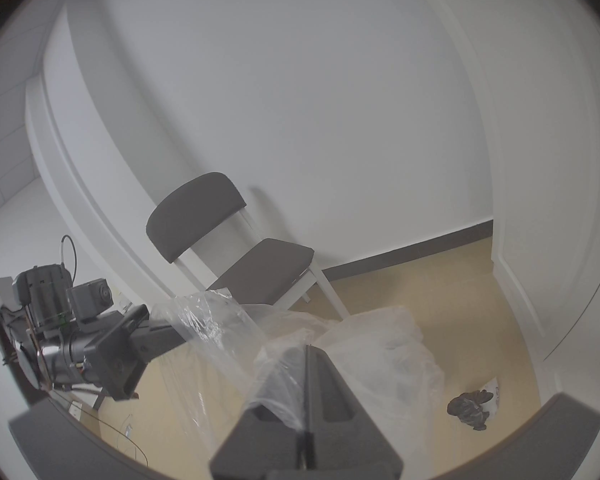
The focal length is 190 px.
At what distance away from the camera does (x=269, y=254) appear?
0.607 m

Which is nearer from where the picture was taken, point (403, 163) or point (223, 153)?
point (403, 163)

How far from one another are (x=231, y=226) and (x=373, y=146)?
0.769m

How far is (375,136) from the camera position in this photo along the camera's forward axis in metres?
0.584

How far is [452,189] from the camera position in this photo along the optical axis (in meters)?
0.591

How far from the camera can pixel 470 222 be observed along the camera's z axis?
63.1cm

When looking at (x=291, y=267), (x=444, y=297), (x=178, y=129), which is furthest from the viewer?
(x=178, y=129)

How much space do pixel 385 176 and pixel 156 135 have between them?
103.7 cm

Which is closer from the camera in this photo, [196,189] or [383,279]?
[196,189]

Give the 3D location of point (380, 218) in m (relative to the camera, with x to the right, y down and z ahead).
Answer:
(0.343, -0.093, 0.751)

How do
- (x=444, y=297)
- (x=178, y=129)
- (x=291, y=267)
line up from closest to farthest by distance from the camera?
(x=291, y=267), (x=444, y=297), (x=178, y=129)

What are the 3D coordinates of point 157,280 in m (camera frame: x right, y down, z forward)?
(-0.972, 0.256, 1.048)

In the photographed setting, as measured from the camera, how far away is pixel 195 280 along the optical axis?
0.674 meters

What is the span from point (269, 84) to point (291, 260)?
2.060 ft

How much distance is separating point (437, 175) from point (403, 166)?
5.65 inches

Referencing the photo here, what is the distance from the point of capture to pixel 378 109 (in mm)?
528

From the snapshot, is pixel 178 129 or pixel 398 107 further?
pixel 178 129

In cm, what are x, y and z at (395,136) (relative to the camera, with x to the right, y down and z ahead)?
(33.3, -36.7, 56.3)

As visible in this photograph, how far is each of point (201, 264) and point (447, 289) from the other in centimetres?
103.6

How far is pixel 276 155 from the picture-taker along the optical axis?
71.3 cm

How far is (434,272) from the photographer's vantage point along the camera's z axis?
688mm

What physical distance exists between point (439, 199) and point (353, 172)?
36.7 cm

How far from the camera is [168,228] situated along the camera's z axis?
0.604m
